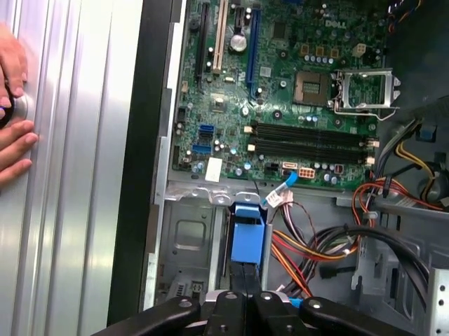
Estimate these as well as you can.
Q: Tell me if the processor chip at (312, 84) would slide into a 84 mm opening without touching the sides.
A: yes
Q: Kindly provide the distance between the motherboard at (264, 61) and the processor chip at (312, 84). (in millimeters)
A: Best guess: 65 mm.
